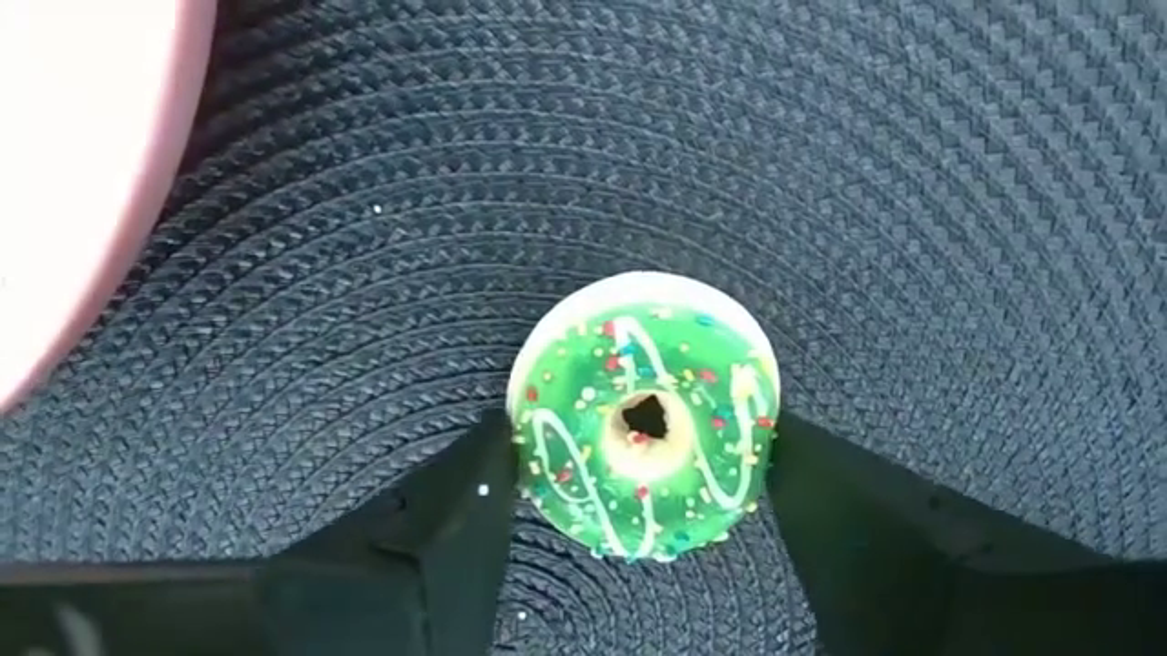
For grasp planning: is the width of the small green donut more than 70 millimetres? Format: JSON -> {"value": false}
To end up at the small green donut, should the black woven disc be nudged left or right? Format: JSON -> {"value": "left"}
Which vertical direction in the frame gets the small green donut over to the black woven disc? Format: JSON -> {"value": "up"}
